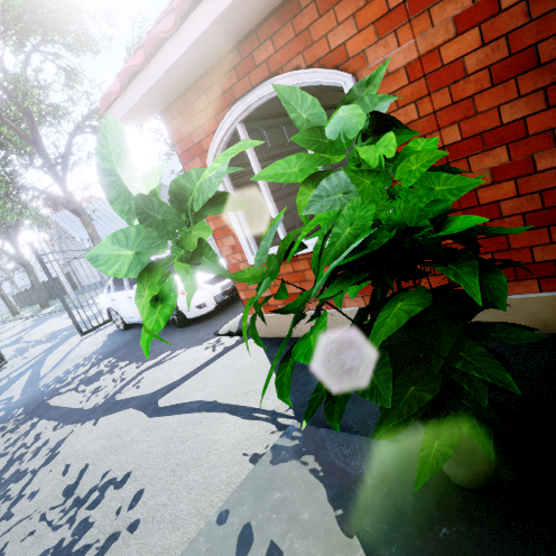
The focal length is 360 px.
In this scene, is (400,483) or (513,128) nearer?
(400,483)

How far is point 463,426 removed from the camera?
47.2 inches

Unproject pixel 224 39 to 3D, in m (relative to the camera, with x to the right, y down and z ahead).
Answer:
(-0.47, -2.11, 3.17)

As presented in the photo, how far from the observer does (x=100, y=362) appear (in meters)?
7.11

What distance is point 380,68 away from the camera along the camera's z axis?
173 cm

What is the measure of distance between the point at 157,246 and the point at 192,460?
7.61ft

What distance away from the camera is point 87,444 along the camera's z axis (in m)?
4.00

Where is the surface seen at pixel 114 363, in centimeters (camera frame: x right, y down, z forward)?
(-295, 155, 663)

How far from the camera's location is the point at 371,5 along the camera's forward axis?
8.26 ft

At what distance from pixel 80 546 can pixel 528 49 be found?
4.37 metres

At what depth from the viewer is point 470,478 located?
1.38m

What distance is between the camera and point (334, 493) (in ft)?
6.35

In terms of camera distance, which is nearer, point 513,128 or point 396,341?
point 396,341

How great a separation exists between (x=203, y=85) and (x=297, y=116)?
252cm

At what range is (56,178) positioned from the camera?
17477 mm

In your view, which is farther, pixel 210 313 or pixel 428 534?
pixel 210 313

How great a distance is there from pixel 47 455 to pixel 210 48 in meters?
4.60

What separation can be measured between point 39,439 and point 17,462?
15.0 inches

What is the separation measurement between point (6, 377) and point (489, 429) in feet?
37.5

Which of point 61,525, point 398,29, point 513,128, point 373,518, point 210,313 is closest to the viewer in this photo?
point 373,518

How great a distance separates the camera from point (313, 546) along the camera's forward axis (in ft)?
5.60

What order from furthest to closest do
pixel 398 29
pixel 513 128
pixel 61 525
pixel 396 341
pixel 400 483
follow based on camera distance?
pixel 61 525
pixel 398 29
pixel 513 128
pixel 400 483
pixel 396 341

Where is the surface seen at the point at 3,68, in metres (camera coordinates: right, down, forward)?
(-11.65, -8.93, 15.61)
